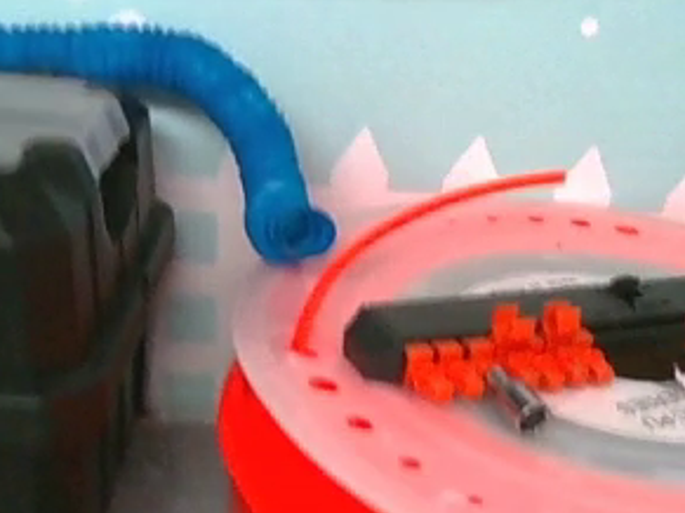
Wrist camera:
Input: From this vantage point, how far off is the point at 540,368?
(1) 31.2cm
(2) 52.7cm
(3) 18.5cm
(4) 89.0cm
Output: 1
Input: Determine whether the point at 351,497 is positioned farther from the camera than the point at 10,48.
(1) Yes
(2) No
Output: 2
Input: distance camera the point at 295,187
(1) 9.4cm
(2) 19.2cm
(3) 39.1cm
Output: 3
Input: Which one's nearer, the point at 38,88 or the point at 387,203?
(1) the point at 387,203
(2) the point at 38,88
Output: 2
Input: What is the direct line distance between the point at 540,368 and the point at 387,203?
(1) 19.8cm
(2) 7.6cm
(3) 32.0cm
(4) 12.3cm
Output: 1
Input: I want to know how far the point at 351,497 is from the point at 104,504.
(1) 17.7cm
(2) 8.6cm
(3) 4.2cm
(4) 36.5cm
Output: 1
